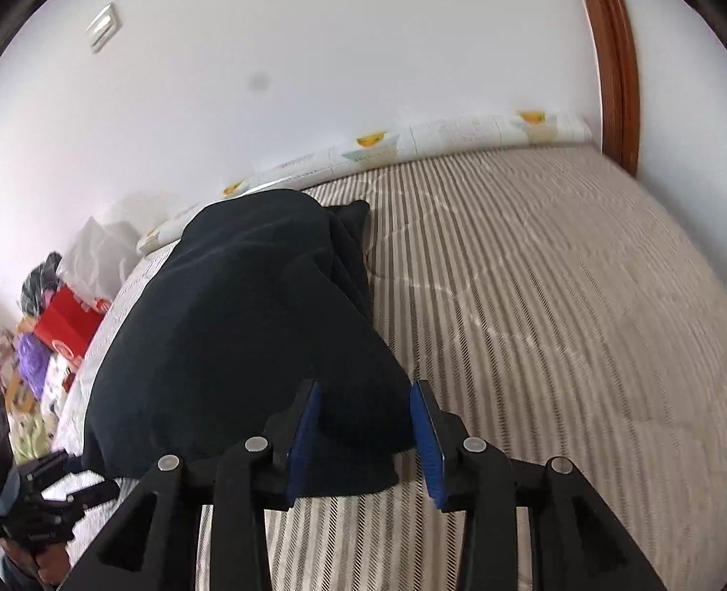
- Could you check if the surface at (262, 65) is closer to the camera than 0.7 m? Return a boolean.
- True
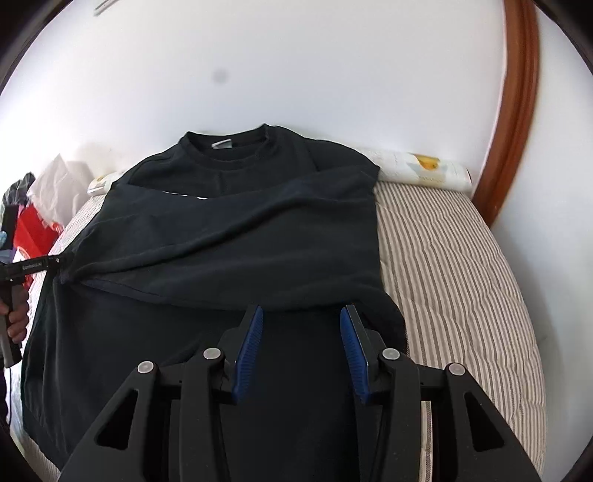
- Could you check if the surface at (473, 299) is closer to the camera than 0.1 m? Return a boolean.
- False
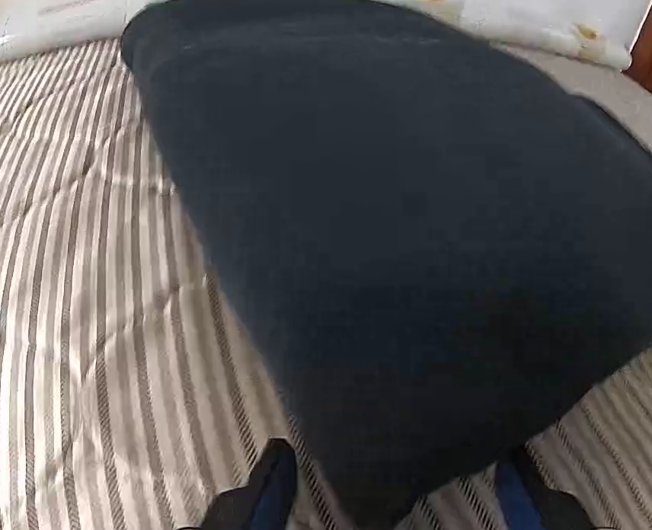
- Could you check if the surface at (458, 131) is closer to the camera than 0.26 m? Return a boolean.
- True
